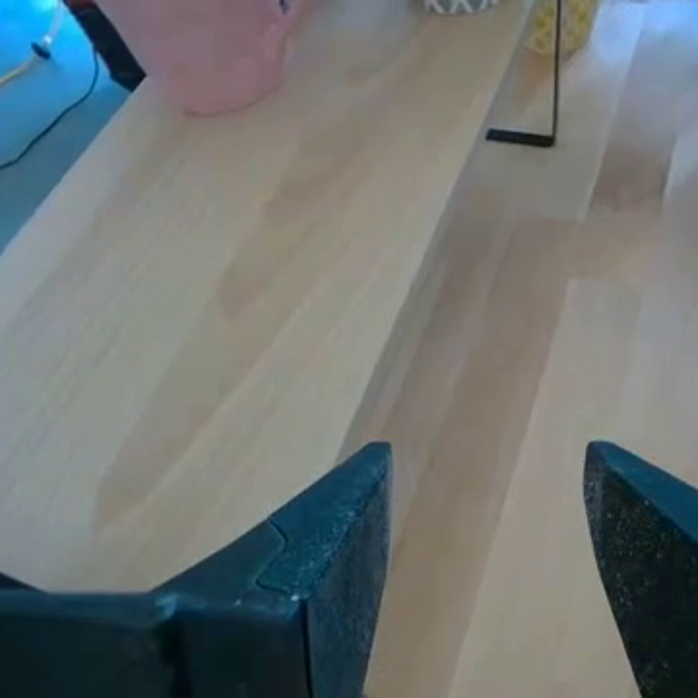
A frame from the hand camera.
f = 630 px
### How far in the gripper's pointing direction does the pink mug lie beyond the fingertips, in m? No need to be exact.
About 0.22 m.

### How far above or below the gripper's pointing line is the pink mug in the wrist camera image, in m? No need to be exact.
Up by 0.09 m.

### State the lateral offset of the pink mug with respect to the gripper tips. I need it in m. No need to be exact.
Left by 0.11 m.

